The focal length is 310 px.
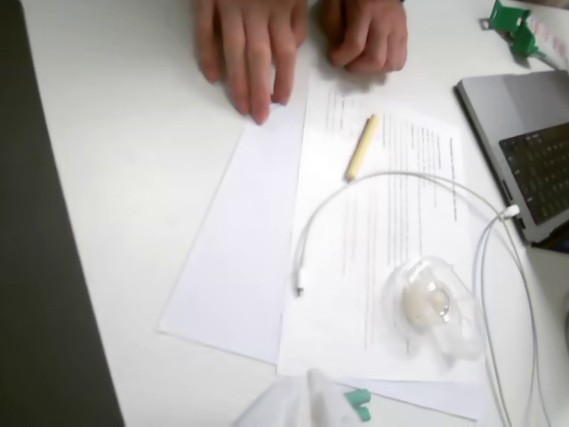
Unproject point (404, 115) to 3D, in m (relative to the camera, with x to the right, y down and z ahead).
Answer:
(0.138, -0.116, 0.350)

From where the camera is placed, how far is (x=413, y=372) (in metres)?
0.276

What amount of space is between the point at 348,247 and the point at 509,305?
0.203 metres

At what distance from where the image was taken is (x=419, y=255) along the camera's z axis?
1.013 feet

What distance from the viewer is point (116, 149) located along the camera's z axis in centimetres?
23.1

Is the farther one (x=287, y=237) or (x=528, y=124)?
(x=528, y=124)

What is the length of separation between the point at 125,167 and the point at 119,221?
0.134ft

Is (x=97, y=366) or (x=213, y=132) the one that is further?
(x=213, y=132)

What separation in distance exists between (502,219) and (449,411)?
0.219m

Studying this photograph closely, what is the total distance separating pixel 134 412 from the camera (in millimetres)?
197

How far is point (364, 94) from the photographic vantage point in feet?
1.098

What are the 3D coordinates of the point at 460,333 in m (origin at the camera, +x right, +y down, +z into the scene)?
(0.167, 0.108, 0.290)

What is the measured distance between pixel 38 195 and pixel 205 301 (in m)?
0.132

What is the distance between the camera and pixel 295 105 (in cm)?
29.8

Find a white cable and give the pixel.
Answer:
(300, 281)

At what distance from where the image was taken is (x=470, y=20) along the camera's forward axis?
17.72 inches

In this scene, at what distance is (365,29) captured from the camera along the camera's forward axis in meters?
0.287
